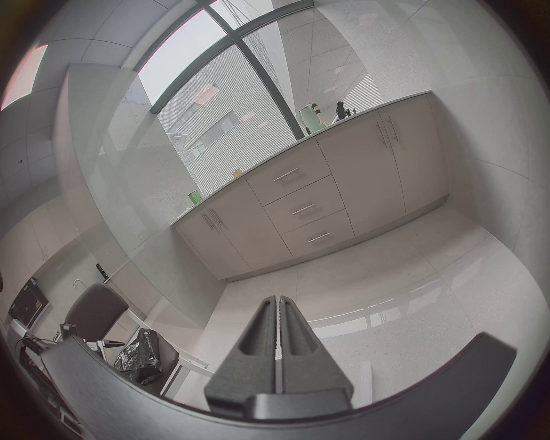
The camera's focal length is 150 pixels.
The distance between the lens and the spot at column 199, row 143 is 133 cm.
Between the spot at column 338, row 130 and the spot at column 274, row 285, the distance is 109 cm.
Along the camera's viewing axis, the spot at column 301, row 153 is 73 cm out.
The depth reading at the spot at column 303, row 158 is 74 cm.
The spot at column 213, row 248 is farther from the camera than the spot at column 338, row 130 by 50 cm.
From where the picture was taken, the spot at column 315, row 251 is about 105 cm away.
